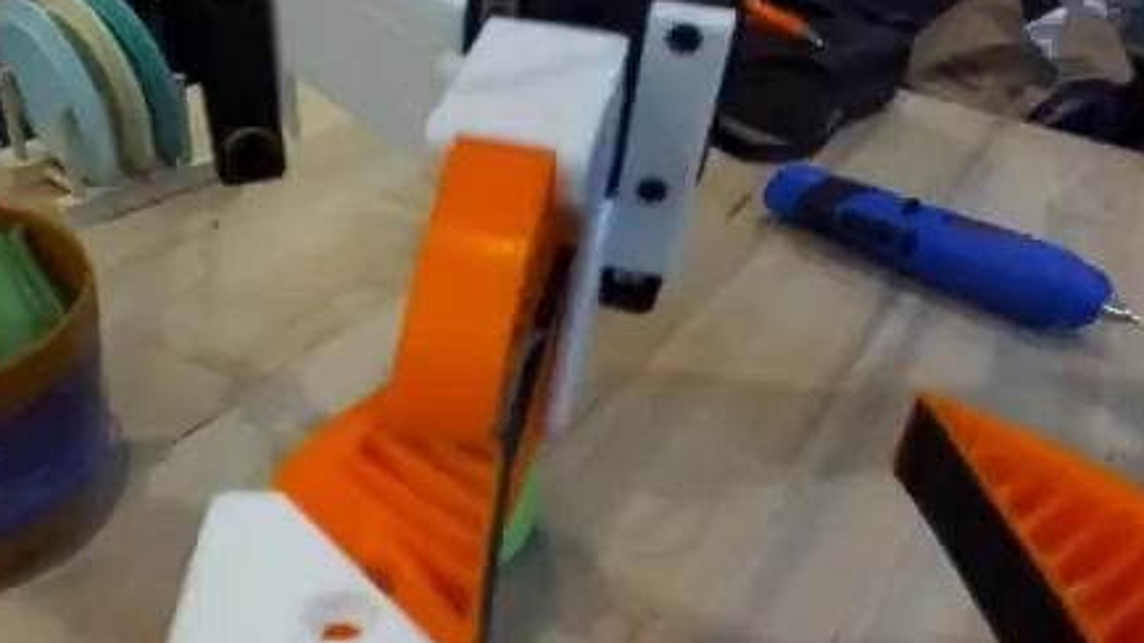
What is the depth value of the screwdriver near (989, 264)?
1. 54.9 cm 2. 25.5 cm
1. 54.9 cm
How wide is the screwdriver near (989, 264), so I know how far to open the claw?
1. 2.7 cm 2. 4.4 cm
2. 4.4 cm
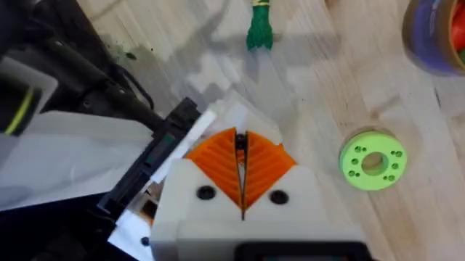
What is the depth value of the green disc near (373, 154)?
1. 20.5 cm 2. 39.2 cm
2. 39.2 cm
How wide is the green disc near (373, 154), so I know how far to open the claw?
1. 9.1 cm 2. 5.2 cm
1. 9.1 cm
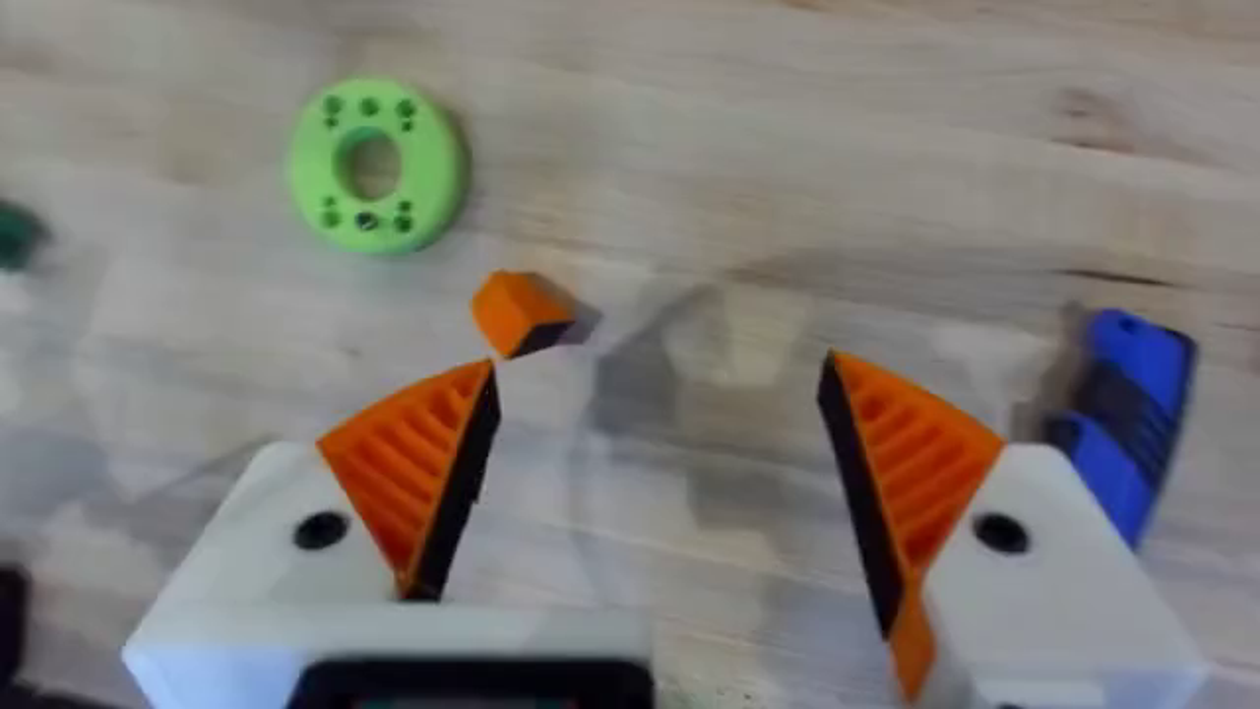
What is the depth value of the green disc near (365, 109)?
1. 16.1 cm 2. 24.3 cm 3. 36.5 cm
3. 36.5 cm
